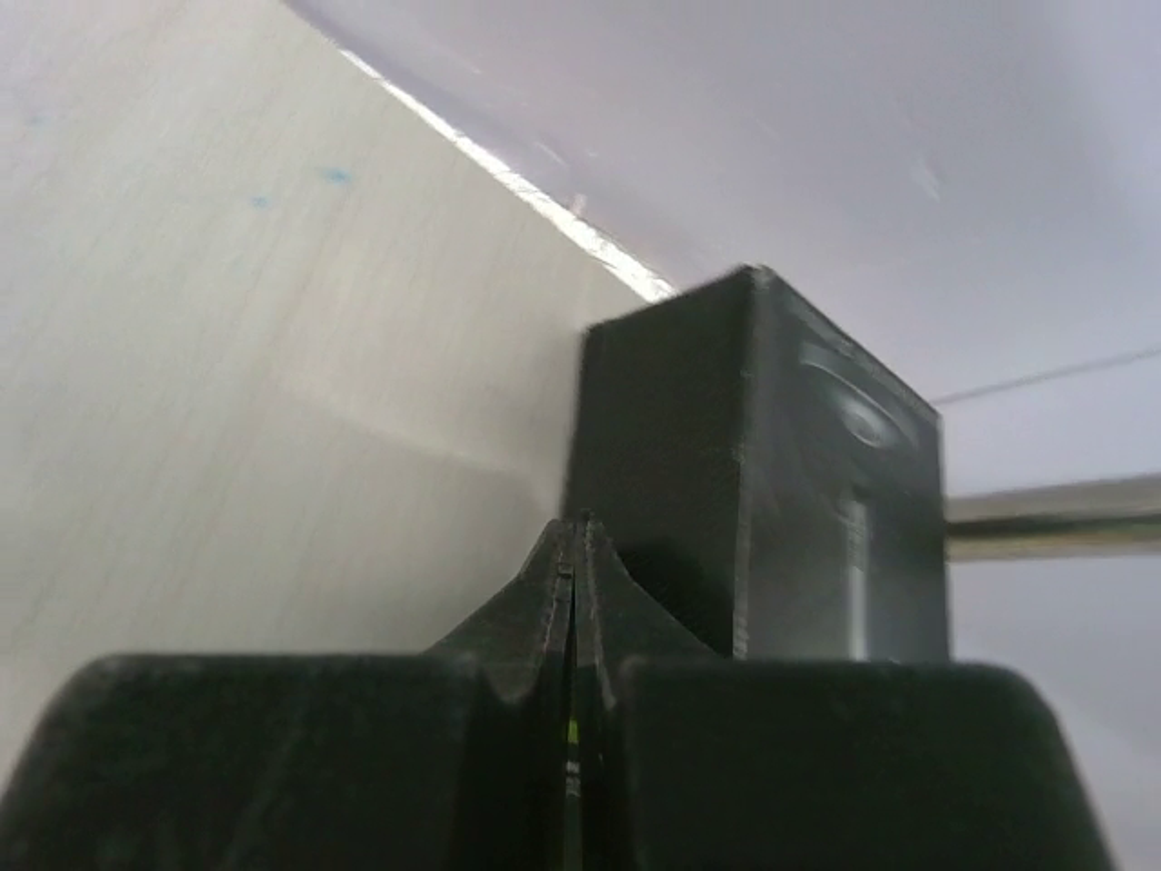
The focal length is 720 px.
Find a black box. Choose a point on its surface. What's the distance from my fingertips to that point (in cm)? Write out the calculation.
Where the fingertips would meet: at (574, 535), depth ≈ 14.9 cm
Black box: at (755, 463), depth ≈ 14.0 cm
Forward = object depth - fingertip depth = 14.0 - 14.9 = -0.9 cm
Right of the fingertips ≈ 3.6 cm
Down from the fingertips ≈ -1.5 cm
Straight-line distance = √(forward² + right² + down²) = √((-0.9)² + 3.6² + (-1.5)²) = 4.0 cm
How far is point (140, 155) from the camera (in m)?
0.12
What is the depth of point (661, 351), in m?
0.17
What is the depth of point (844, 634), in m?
0.15
